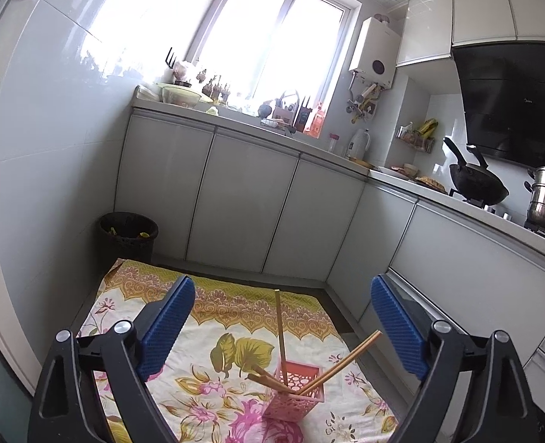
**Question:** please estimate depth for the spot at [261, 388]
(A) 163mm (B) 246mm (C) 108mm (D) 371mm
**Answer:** (D)

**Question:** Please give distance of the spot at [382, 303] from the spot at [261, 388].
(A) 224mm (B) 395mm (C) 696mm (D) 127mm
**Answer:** (B)

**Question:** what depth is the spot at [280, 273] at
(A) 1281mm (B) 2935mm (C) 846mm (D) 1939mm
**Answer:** (A)

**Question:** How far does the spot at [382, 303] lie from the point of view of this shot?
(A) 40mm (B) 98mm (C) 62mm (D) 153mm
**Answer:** (B)

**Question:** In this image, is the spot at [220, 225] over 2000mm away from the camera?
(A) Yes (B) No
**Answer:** (B)

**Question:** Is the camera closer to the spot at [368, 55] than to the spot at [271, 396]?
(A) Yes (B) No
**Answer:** (B)

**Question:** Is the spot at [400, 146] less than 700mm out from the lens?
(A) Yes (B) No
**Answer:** (B)

